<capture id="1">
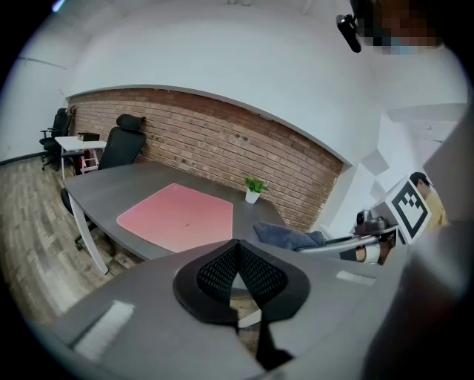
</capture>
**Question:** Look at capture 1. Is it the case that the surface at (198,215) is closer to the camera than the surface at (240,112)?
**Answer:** yes

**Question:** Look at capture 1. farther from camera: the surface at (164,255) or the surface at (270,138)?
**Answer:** surface at (270,138)

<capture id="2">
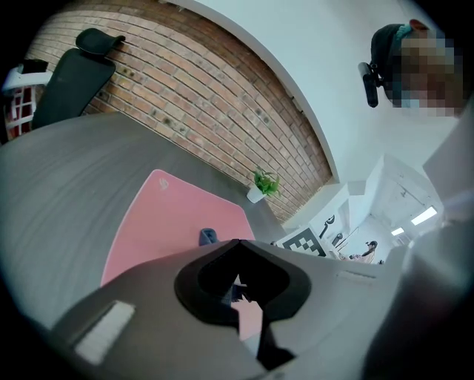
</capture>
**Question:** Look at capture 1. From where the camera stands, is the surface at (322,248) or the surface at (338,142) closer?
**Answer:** surface at (322,248)

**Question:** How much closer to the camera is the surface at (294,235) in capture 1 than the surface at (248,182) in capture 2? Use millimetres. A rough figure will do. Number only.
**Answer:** 715

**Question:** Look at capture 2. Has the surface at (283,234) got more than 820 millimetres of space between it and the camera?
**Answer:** no

